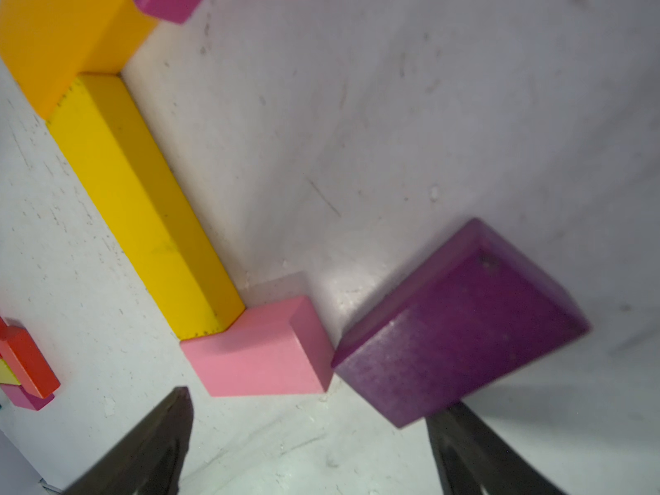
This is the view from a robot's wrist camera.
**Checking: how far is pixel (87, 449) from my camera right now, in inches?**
11.1 in or so.

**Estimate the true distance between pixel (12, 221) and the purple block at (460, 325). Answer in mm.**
238 mm

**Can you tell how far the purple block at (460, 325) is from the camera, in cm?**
7.1 cm, roughly.

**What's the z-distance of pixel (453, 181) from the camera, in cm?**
7.2 cm or so.

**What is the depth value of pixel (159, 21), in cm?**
About 7.7 cm from the camera.

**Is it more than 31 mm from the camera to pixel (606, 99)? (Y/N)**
Y

